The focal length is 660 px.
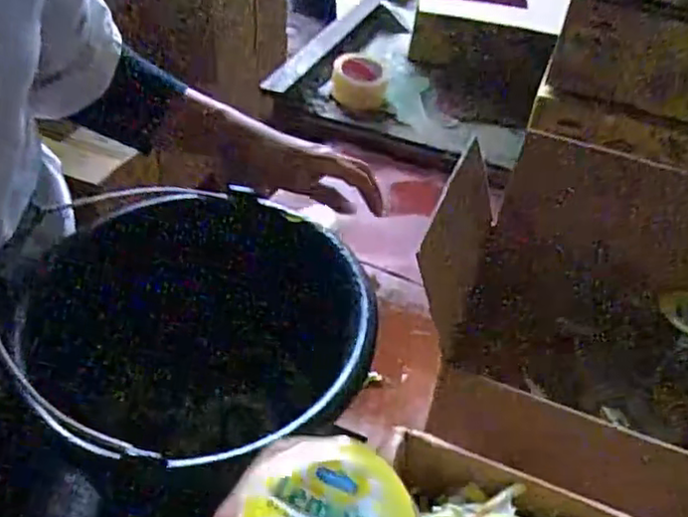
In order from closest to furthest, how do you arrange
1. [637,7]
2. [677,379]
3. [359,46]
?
[677,379] → [637,7] → [359,46]

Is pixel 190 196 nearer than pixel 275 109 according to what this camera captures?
Yes

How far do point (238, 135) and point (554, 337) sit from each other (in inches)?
16.34

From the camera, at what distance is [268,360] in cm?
58.1

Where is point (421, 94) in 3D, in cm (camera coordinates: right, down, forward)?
(14.7, -31.3, 127.0)

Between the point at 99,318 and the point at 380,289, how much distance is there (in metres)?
0.406

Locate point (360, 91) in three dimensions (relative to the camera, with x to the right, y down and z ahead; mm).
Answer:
(29, -299, 1189)

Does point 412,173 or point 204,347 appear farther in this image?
point 412,173

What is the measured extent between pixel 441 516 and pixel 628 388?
32.3 centimetres

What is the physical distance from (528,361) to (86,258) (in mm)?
490

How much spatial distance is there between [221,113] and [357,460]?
446mm

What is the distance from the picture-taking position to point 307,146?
26.51 inches

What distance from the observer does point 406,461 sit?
54.7 cm

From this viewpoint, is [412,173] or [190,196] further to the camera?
[412,173]

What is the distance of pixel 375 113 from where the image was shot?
3.834 ft

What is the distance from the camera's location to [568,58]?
3.179 feet

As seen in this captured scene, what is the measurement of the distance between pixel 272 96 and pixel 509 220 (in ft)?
1.816

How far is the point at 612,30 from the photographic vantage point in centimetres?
92.2

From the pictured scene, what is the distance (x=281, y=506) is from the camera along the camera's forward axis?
279mm

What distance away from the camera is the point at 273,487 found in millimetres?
282

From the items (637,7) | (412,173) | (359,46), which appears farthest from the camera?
(359,46)

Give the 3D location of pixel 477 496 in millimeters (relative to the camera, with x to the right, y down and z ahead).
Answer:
(109, 194, 542)

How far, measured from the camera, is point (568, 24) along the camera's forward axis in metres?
0.959
